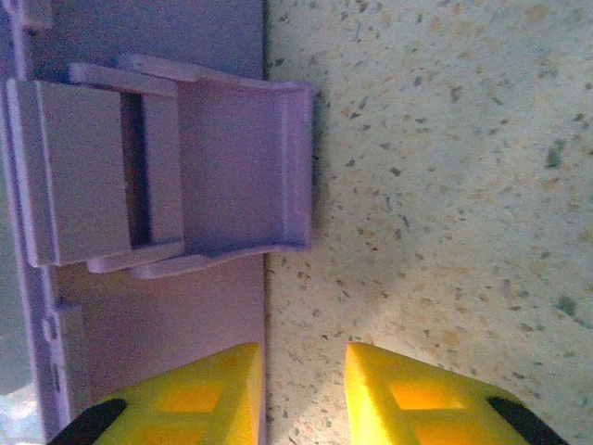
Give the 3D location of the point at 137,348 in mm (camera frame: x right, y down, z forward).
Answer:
(-39, 29, 87)

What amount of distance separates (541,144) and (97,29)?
9.5cm

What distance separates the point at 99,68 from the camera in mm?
66

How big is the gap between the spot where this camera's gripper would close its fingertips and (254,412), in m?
0.018

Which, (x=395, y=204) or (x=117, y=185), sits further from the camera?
(x=395, y=204)

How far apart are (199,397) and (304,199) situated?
6.0 cm

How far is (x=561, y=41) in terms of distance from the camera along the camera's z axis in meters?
0.070

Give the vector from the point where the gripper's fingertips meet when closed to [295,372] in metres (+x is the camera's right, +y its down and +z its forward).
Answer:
(-0.002, 0.017, 0.035)

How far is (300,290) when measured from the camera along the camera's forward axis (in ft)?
0.396

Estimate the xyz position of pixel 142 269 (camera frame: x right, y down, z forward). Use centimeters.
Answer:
(-3.4, 0.9, 7.9)

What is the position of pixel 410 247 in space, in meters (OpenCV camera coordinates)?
(0.030, 0.005, 0.095)

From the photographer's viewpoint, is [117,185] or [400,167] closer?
[117,185]

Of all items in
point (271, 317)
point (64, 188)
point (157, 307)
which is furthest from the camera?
point (271, 317)

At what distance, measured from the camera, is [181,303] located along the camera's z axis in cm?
9.8

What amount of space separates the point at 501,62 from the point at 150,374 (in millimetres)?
110

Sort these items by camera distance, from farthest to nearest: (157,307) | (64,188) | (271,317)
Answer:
1. (271,317)
2. (157,307)
3. (64,188)

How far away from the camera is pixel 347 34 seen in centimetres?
9.7

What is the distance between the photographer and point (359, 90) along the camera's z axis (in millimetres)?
98

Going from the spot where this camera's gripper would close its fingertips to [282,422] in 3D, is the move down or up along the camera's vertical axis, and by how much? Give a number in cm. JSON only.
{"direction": "down", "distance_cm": 3.9}

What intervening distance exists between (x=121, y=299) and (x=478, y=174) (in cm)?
8.7

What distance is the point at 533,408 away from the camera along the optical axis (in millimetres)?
82

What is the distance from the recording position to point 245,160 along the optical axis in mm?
102

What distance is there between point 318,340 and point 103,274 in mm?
70

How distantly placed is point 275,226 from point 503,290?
2.50 inches

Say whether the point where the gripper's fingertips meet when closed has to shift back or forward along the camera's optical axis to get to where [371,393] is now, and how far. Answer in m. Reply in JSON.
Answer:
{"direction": "back", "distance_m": 0.028}

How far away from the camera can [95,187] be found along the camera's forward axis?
66 millimetres
